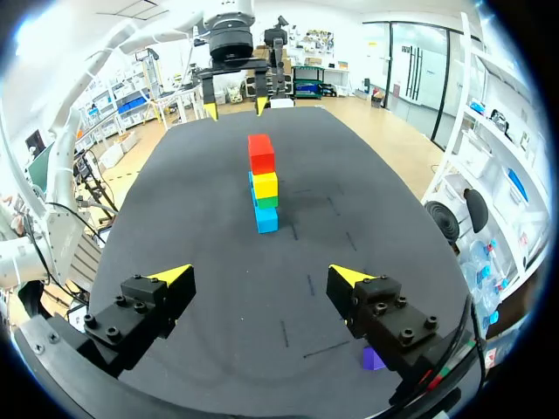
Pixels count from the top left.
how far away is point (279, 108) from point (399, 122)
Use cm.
~343cm
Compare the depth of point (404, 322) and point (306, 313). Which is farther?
point (306, 313)
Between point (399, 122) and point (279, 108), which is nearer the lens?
point (279, 108)
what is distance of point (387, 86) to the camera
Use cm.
~297cm
